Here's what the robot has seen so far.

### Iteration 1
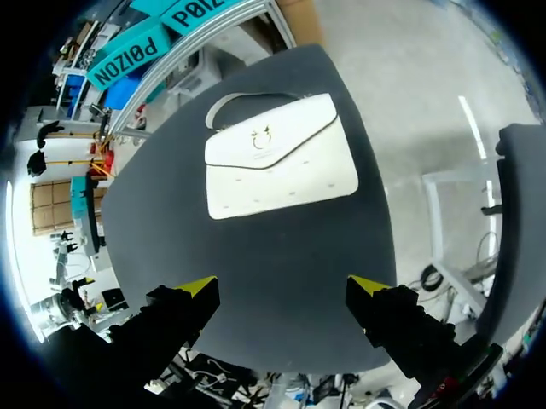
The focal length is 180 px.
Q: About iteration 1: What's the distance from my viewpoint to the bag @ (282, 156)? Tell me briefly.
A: The depth of the bag @ (282, 156) is 0.201 meters.
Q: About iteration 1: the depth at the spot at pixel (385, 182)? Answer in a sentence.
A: Looking through the camera, the spot at pixel (385, 182) is about 0.868 meters away.

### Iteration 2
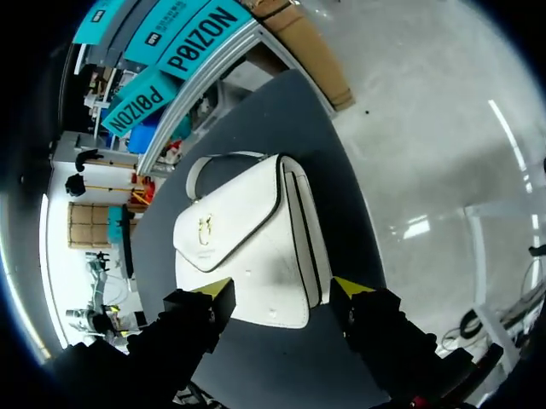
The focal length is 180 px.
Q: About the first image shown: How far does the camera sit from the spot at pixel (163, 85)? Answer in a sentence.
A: The spot at pixel (163, 85) appears at a camera distance of 1.260 meters.
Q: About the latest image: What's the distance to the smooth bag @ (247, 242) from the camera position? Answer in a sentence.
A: The estimated depth of the smooth bag @ (247, 242) from the camera is 0.138 meters.

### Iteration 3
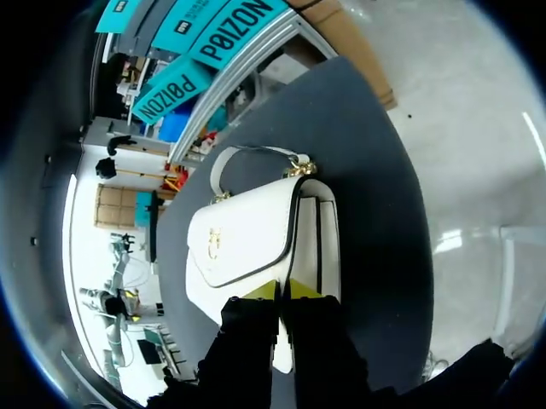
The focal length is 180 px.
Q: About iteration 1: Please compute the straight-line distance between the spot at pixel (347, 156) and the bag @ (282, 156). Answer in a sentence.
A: The 3D distance between the spot at pixel (347, 156) and the bag @ (282, 156) comes to 0.073 meters.

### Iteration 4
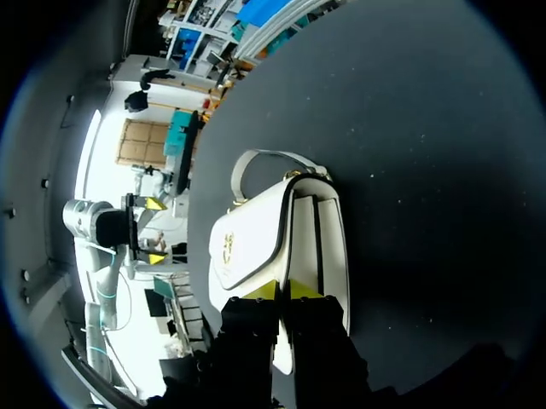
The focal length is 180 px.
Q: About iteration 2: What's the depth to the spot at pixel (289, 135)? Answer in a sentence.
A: The scene depth at the spot at pixel (289, 135) is 0.195 meters.

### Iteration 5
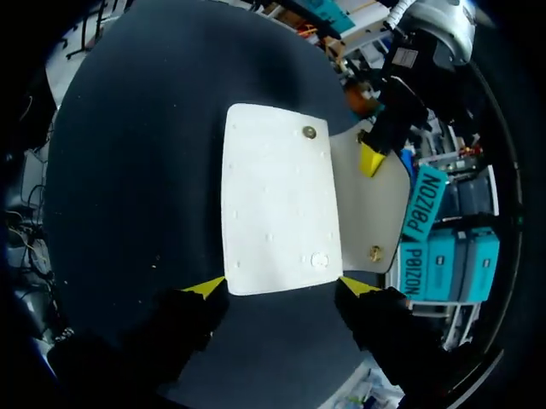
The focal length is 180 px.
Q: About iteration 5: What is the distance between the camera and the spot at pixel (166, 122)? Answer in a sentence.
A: The estimated depth of the spot at pixel (166, 122) from the camera is 0.163 meters.
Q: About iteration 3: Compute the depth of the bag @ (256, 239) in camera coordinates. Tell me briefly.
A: The bag @ (256, 239) lies at roughly 0.123 meters from the camera.

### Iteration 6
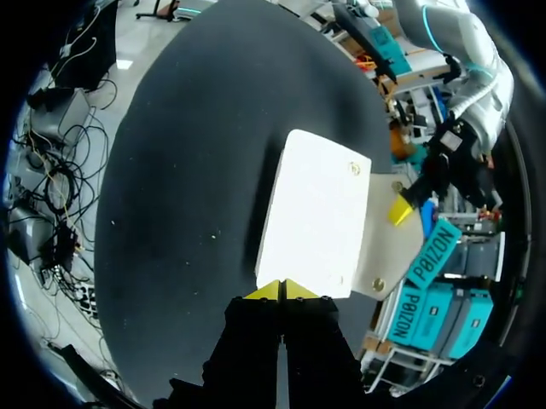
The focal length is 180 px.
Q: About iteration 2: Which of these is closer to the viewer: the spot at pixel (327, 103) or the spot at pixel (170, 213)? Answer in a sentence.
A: Between the spot at pixel (327, 103) and the spot at pixel (170, 213), the lens is nearest to the spot at pixel (170, 213).
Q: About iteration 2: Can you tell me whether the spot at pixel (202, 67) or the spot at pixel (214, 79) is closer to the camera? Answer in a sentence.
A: Of the spot at pixel (202, 67) and the spot at pixel (214, 79), the shallower in depth is the spot at pixel (202, 67).
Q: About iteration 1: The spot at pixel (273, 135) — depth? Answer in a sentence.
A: From where the picture was taken, the spot at pixel (273, 135) is about 0.203 meters away.
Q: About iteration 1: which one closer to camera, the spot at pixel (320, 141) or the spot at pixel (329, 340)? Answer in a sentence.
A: The spot at pixel (320, 141) and the spot at pixel (329, 340) differ in depth, and the closer of them is the spot at pixel (320, 141).
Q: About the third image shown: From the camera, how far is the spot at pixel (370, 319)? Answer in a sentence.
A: The camera is separated from the spot at pixel (370, 319) by 0.111 meters.
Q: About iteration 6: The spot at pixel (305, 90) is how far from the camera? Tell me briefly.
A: The depth of the spot at pixel (305, 90) is 0.296 meters.
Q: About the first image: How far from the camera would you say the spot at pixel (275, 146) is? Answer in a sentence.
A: Judging by eye, the spot at pixel (275, 146) is 0.203 meters from the camera.
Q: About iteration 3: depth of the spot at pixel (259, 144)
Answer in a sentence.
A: From where the picture was taken, the spot at pixel (259, 144) is about 0.227 meters away.
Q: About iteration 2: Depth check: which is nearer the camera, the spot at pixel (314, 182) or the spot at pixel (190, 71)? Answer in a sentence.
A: Measured from the camera, the closer of the spot at pixel (314, 182) and the spot at pixel (190, 71) is the spot at pixel (314, 182).
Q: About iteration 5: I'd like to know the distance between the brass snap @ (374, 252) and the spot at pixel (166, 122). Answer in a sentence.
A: Taking depth into account, the brass snap @ (374, 252) and the spot at pixel (166, 122) are 0.289 meters apart.
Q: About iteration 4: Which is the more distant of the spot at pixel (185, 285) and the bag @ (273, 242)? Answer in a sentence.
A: Of the spot at pixel (185, 285) and the bag @ (273, 242), the more remote from the camera is the spot at pixel (185, 285).
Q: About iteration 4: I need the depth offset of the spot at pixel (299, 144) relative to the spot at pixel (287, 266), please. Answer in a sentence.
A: Subtracting the depth of the spot at pixel (287, 266) from that of the spot at pixel (299, 144) gives 0.089 meters.
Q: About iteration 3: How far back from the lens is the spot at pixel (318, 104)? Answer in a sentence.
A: The z-distance from the camera to the spot at pixel (318, 104) is 0.165 meters.
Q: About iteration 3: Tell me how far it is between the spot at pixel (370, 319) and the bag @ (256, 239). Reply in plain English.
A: Straight-line distance, the spot at pixel (370, 319) to the bag @ (256, 239): 0.109 meters.
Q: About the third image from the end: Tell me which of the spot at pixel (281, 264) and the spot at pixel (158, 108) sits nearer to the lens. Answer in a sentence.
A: In the comparison between the spot at pixel (281, 264) and the spot at pixel (158, 108), the closer to the camera is the spot at pixel (281, 264).
